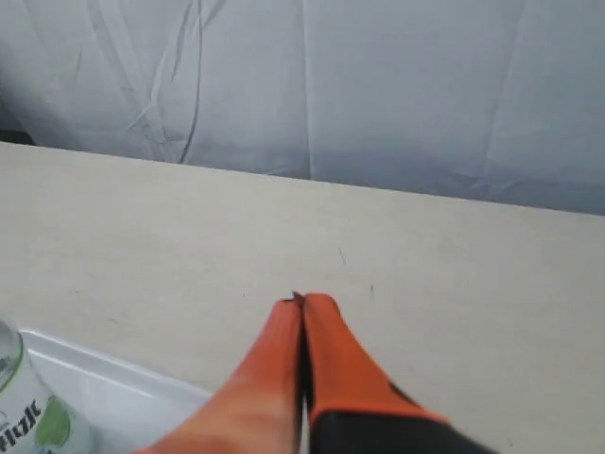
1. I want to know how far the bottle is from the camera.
The bottle sits about 0.238 m away.
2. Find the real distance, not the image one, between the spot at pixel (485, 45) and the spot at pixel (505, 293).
About 0.281 m apart.
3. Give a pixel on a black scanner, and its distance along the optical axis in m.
No black scanner in view, so I can't say.
